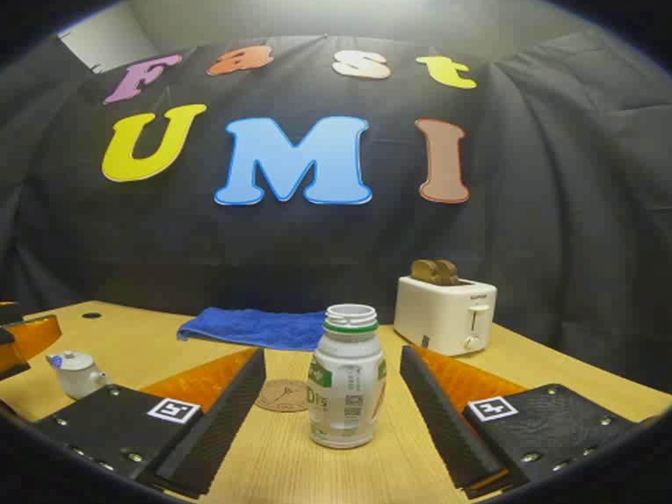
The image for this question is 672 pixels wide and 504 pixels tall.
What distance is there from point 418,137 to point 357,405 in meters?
0.698

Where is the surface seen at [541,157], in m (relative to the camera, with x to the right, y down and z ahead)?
(0.630, -0.325, 0.643)

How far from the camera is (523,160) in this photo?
25.61 inches

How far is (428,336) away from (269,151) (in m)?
0.571

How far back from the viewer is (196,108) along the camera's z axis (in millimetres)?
595

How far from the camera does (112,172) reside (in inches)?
22.10

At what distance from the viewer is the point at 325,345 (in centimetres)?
18.2

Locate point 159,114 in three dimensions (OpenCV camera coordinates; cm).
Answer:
(-48.9, -43.3, 57.7)

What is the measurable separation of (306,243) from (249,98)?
1.523 feet

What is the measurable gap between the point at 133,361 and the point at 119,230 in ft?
1.499

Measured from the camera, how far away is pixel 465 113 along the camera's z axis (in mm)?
670

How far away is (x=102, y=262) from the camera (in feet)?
1.891

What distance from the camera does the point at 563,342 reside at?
1.882 feet

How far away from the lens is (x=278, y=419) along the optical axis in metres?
0.255
